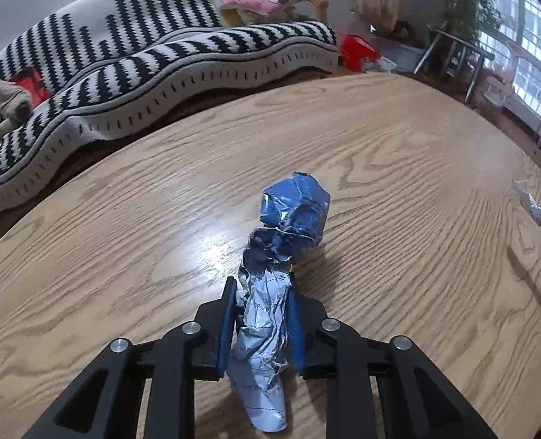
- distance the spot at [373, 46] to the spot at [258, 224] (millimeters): 2685
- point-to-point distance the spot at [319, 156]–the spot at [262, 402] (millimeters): 200
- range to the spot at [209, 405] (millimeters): 96
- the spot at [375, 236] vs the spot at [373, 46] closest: spot at [375, 236]
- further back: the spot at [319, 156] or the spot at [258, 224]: spot at [319, 156]
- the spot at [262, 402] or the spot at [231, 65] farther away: spot at [231, 65]
